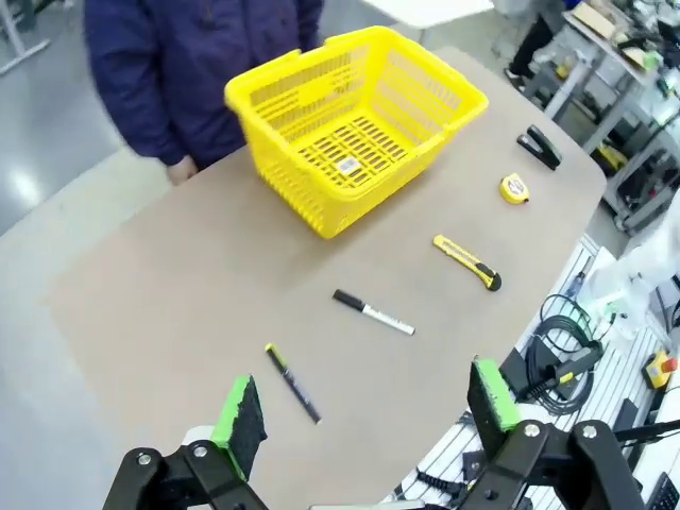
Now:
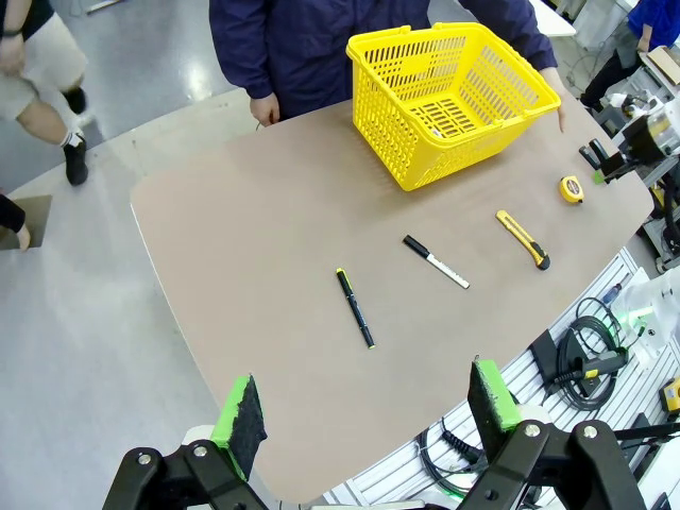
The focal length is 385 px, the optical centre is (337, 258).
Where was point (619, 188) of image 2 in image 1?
[567, 173]
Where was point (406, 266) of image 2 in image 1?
[341, 324]
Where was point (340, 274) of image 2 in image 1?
[271, 351]
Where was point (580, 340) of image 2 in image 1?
[549, 343]
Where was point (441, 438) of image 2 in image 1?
[417, 479]
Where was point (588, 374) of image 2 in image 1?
[562, 379]
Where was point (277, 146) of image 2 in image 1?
[181, 215]
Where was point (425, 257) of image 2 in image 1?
[361, 310]
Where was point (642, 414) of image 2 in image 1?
[627, 400]
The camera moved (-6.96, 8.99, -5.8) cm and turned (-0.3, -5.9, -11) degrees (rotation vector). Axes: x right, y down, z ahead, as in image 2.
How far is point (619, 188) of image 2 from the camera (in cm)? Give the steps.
Match in image 1: (567, 173)
Lens distortion: too large to triangulate
Depth ~ 81.8 cm
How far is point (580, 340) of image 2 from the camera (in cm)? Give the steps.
Match in image 1: (549, 343)
Lens distortion: too large to triangulate
Depth ~ 77.9 cm
